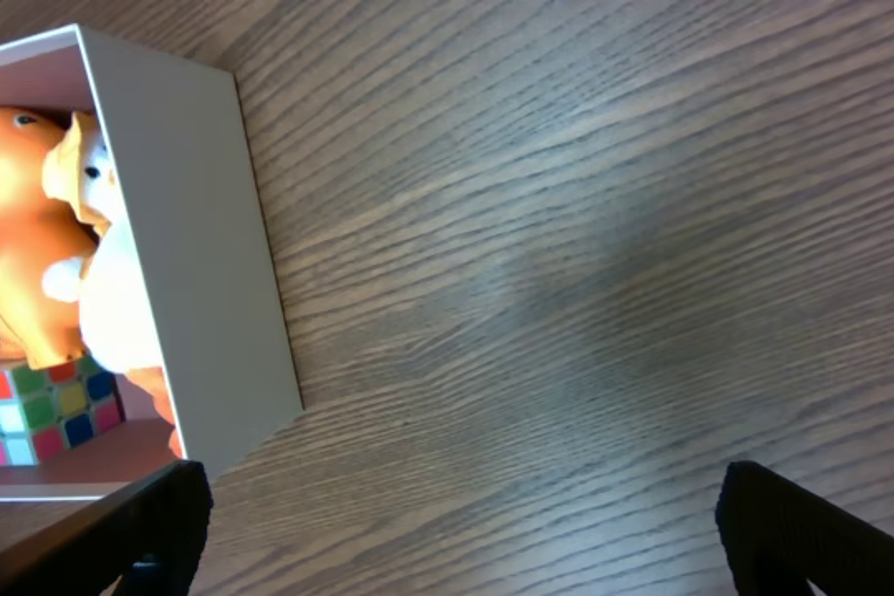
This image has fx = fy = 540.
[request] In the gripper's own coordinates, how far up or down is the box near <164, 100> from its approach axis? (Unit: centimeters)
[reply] Go 5 cm up.
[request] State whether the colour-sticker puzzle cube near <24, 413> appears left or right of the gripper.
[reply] Confirmed: left.
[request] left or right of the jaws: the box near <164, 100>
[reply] Confirmed: left.
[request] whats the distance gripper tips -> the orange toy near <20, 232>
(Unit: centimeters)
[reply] I'd put it at 29 cm.
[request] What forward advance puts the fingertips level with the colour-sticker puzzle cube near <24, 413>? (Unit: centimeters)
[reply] About 16 cm.
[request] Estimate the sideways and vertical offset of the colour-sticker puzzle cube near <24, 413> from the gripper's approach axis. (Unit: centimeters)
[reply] It's 23 cm left and 10 cm down in the gripper's frame.
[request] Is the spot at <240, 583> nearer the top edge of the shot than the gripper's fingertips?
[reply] No.
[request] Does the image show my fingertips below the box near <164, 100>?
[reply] Yes.
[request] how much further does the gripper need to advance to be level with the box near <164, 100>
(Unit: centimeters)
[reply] Around 17 cm forward.
